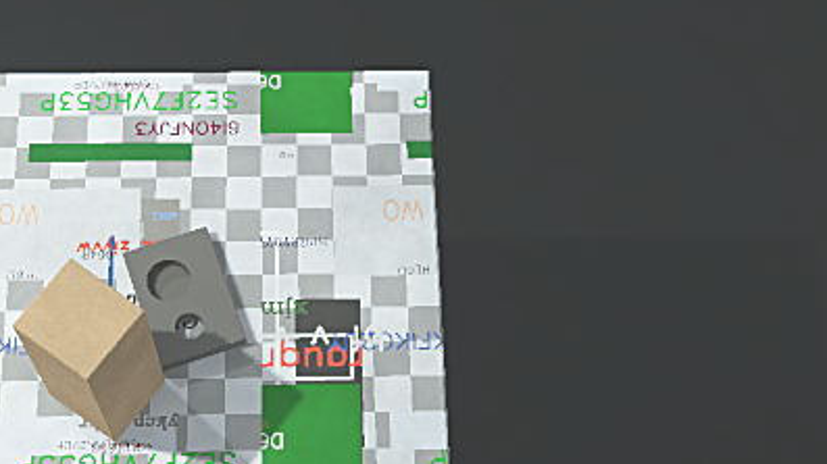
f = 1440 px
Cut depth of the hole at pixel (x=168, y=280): 11 mm
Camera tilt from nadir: 24°
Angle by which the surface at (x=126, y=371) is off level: 90°
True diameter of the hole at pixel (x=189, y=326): 21 mm
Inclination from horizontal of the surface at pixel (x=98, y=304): 0°
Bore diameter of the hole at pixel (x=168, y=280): 34 mm
